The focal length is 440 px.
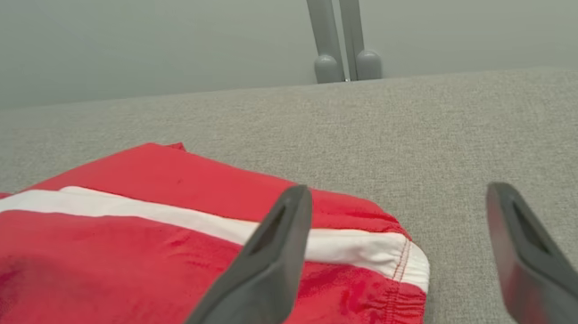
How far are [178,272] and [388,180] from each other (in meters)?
0.15

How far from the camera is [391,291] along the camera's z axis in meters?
0.20

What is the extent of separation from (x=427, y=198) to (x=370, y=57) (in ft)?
1.57

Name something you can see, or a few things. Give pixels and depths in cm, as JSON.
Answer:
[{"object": "garment", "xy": [152, 288], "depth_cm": 18.6}]

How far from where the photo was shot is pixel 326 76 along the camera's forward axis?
733 millimetres

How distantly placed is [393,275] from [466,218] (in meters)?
0.08

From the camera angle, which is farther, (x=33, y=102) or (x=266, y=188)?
(x=33, y=102)

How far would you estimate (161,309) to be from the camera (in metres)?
0.18

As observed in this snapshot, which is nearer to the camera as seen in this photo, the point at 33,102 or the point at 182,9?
the point at 182,9

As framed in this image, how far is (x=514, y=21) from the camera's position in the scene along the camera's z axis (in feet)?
2.03

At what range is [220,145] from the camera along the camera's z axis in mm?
359

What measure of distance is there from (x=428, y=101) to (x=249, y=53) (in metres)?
0.43

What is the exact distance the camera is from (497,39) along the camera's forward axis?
0.64 meters

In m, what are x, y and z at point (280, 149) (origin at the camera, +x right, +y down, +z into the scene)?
(-0.005, -0.009, 0.338)

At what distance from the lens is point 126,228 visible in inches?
8.37

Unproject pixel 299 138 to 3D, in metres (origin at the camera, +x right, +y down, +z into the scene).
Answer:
(0.009, -0.018, 0.346)

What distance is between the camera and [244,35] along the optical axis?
71.6cm

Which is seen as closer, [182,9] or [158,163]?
[158,163]
